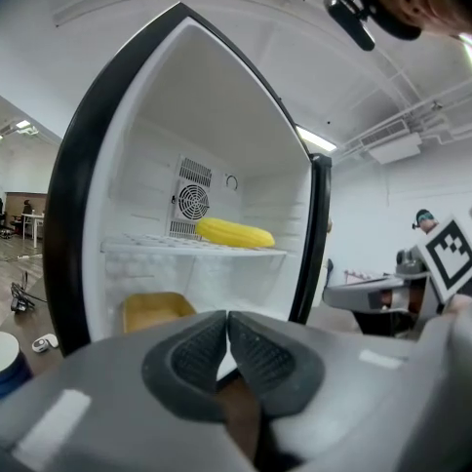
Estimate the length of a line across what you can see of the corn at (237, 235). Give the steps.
Real size ≈ 15.7 cm
Endpoints: (196, 227), (274, 242)
Size in pixels = √((274 − 196)² + (242 − 227)²) = 79 px
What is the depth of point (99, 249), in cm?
7.0
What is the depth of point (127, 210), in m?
0.236
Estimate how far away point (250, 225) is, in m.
0.430
